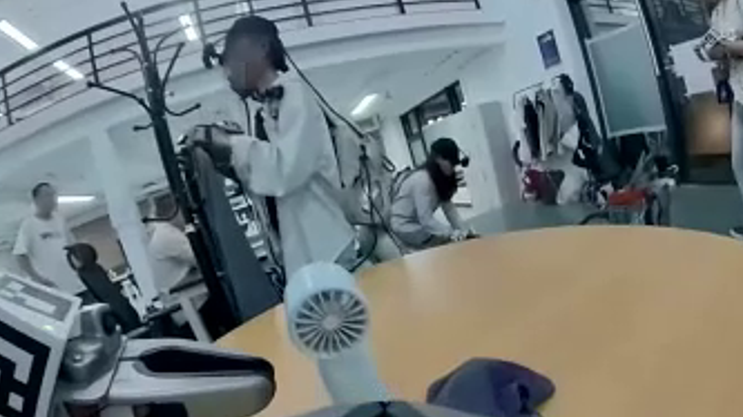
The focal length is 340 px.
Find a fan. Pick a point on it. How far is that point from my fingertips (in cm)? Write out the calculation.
Where the fingertips would meet: at (372, 398), depth ≈ 10.7 cm
Fan: at (331, 324), depth ≈ 22.5 cm
Ahead = object depth − fingertip depth = 22.5 − 10.7 = 11.8 cm
Right of the fingertips ≈ -3.5 cm
Down from the fingertips ≈ 0.5 cm
Distance = √(ahead² + right² + down²) = √(11.8² + (-3.5)² + 0.5²) = 12.3 cm
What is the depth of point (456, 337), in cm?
41.9
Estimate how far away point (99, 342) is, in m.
0.168
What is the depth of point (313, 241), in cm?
106.1
